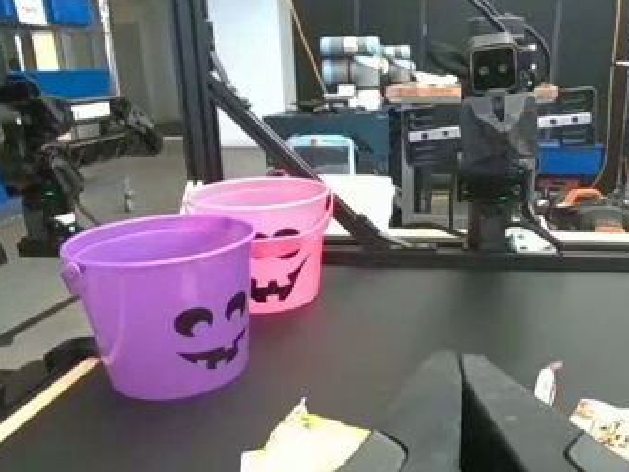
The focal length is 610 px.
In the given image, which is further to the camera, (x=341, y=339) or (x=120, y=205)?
(x=120, y=205)

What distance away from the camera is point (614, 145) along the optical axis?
3.87m

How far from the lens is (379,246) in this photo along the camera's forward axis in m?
0.77

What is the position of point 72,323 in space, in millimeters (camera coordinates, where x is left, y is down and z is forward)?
(1069, 397, 2888)

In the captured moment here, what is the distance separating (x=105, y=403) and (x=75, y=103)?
56.4 cm

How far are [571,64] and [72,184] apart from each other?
4.00 meters

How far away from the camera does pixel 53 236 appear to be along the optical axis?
88.2 cm

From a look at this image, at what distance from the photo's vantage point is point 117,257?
548 millimetres

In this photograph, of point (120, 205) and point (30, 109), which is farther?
point (120, 205)

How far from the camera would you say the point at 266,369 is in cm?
51.6

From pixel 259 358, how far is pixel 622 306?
1.209ft

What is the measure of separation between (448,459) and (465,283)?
2.075 ft

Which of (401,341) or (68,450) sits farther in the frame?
(401,341)

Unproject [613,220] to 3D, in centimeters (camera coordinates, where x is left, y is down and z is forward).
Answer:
(-108.5, -6.1, 208.1)

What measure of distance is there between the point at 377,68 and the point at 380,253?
7.372 feet

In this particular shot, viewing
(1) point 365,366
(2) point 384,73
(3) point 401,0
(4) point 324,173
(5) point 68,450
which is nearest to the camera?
(5) point 68,450

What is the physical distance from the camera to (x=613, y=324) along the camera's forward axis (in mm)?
542

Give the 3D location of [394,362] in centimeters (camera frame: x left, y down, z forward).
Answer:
(-6.8, 10.8, 50.8)

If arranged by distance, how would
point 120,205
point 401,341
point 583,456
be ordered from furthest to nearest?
1. point 120,205
2. point 401,341
3. point 583,456

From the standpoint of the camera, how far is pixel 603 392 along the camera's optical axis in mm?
431

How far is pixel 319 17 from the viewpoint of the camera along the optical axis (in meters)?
5.32

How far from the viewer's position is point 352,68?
9.317 ft

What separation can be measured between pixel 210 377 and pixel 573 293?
1.288 ft
